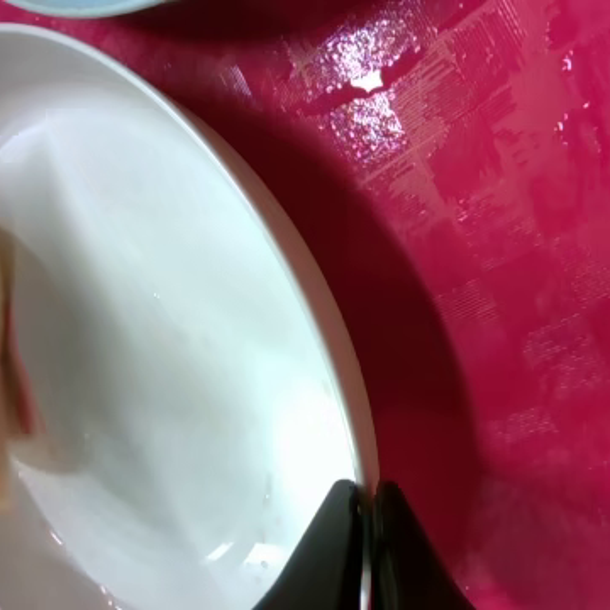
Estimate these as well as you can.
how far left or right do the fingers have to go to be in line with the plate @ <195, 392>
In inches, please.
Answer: left 1.6
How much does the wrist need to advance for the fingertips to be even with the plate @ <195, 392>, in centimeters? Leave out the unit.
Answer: 3.9
